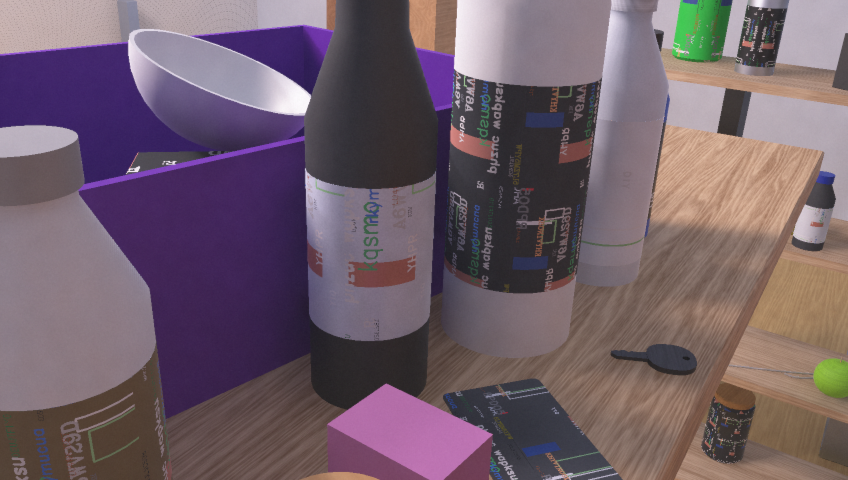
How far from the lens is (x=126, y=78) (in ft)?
1.97

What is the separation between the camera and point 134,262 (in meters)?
0.32

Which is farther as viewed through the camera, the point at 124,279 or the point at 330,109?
the point at 330,109

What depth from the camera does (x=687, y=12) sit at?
137.1 centimetres

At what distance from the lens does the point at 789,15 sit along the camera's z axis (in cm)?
252.3

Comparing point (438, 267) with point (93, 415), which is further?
point (438, 267)

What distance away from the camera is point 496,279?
15.87 inches

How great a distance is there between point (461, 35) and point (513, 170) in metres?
0.07

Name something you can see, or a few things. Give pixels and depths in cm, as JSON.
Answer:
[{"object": "bowl", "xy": [221, 77], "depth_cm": 55.0}]

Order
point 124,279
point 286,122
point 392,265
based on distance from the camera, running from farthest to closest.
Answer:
1. point 286,122
2. point 392,265
3. point 124,279

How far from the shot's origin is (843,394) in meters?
1.35

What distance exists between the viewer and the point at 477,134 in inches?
14.97

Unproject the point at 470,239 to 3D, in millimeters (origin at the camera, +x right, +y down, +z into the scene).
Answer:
(25, 0, 403)

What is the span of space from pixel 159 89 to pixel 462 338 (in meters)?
0.23

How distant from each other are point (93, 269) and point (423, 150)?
157mm

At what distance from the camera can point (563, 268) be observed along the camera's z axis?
40.9cm

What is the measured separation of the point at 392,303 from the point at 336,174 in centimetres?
6.6

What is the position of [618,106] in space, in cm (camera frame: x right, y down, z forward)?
(11.6, -8.0, 45.7)
